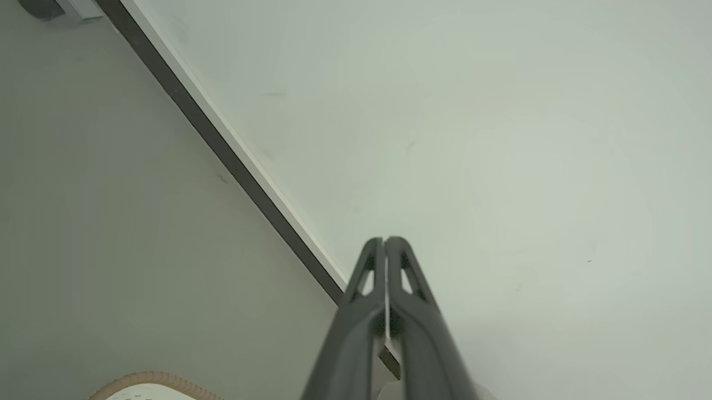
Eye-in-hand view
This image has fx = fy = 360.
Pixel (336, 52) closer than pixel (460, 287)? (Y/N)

Y

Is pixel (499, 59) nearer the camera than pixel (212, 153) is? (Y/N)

Y

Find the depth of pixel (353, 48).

I'd say 61.1 cm.

